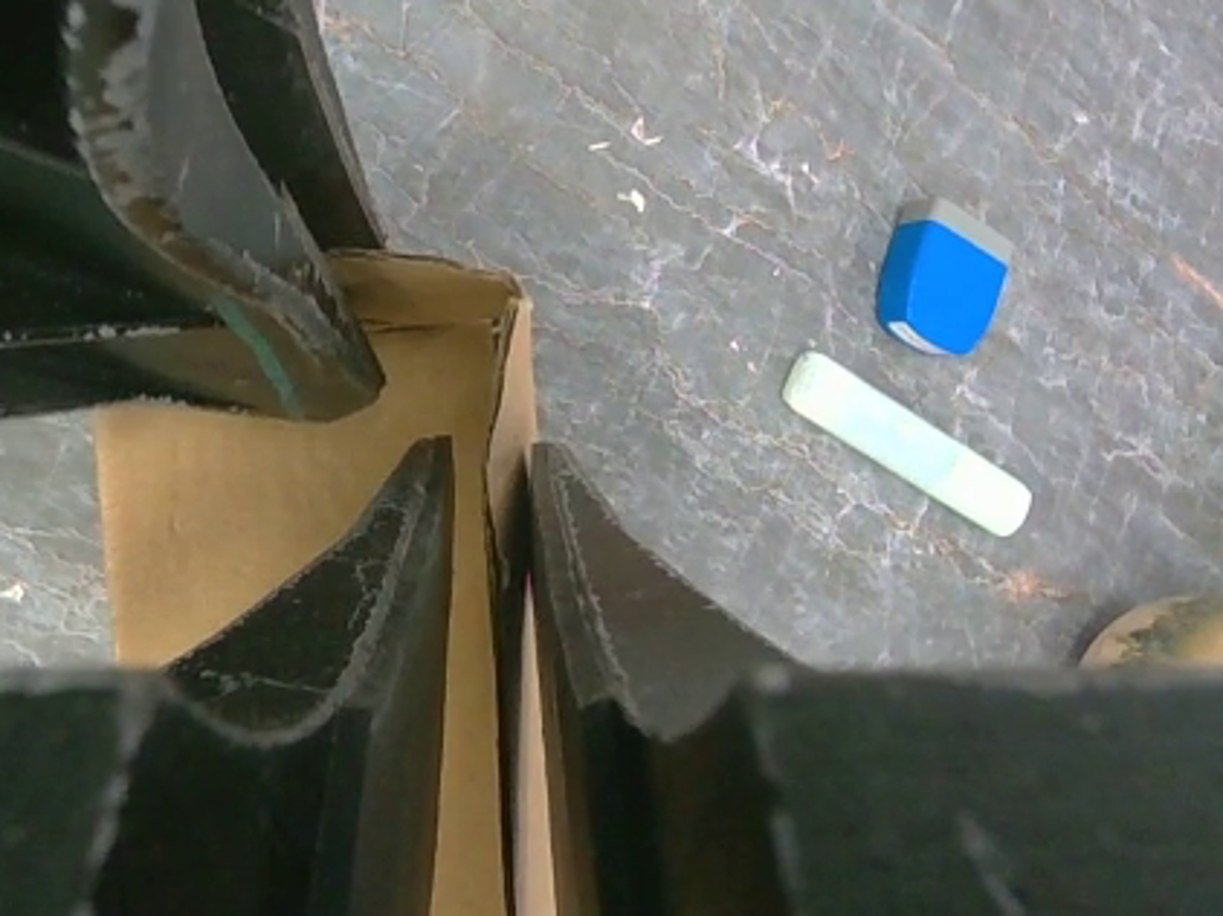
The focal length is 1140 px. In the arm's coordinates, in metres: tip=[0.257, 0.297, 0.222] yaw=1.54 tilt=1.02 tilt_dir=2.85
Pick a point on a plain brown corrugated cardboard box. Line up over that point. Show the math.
Plain brown corrugated cardboard box: at (447, 343)
Spot straight below the gripper: (231, 446)
Gap right in the image ~ 0.000 m
Gap up in the image ~ 0.018 m
Image right, in the arm's axes = (cos(yaw), sin(yaw)) = (cos(1.54), sin(1.54)) = (0.031, 1.000)
Image up, in the arm's axes = (-sin(yaw), cos(yaw)) = (-1.000, 0.031)
Move = gap right * image right + gap up * image up = 0.000 * (0.031, 1.000) + 0.018 * (-1.000, 0.031) = (-0.018, 0.001) m
Goal = tip + move = (0.257, 0.297) + (-0.018, 0.001) = (0.239, 0.298) m
Length of the move = sqrt((-0.018)**2 + 0.001**2) = 0.018 m
Already lined up (within 0.02 m)? 0.018 < 0.02, so yes
